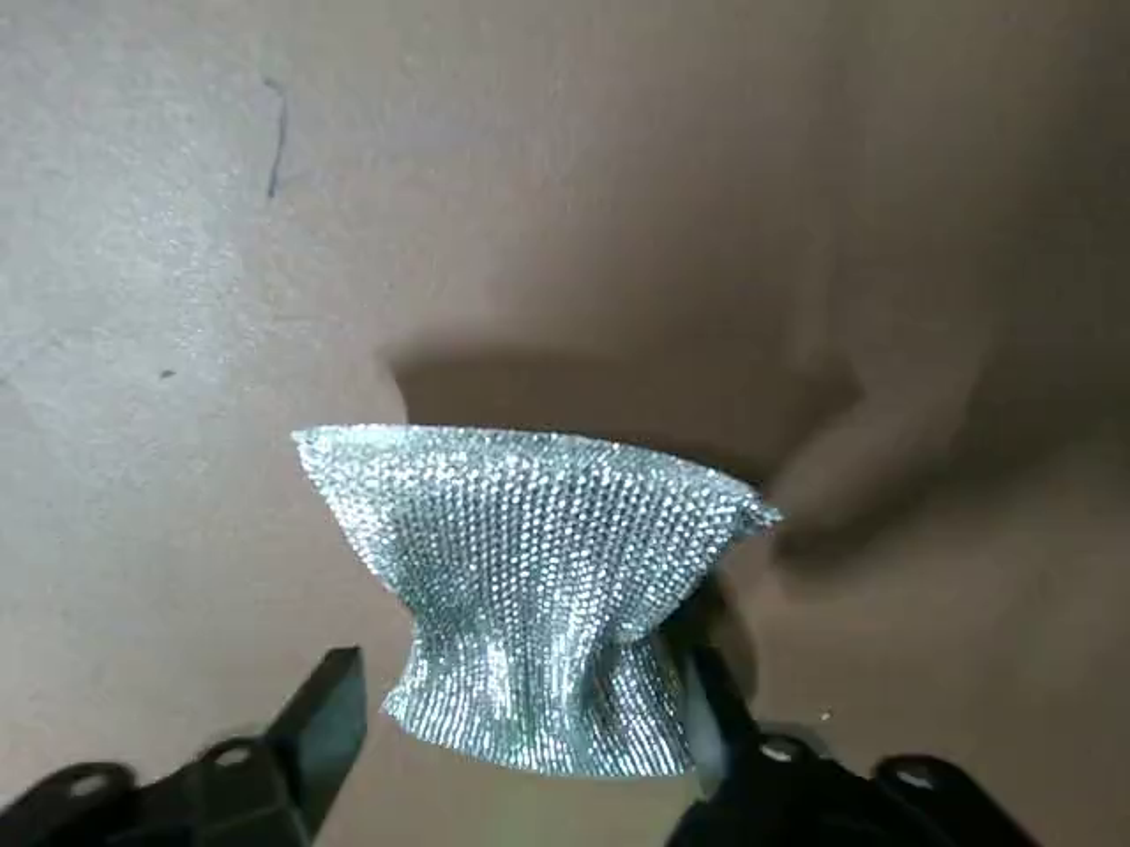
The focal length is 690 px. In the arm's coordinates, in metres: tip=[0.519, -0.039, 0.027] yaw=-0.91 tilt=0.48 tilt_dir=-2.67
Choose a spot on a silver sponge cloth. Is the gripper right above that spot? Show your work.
Silver sponge cloth: pixel (537, 590)
Going straight down, the gripper lands at: (531, 653)
Offset right in the image ≈ 0.002 m
Offset up in the image ≈ 0.021 m
Image right, in the arm's axes = (cos(yaw), sin(yaw)) = (cos(-0.91), sin(-0.91)) = (0.614, -0.790)
Image up, in the arm's axes = (-sin(yaw), cos(yaw)) = (0.790, 0.614)
Move = offset right × image right + offset up × image up = 0.002 × (0.614, -0.790) + 0.021 × (0.790, 0.614) = (0.018, 0.011) m
New position = tip + move = (0.519, -0.039) + (0.018, 0.011) = (0.537, -0.028) m
Distance to move = √(0.018² + 0.011²) = 0.021 m
Lined up (within 0.02 m)? 0.021 ≥ 0.02, so no
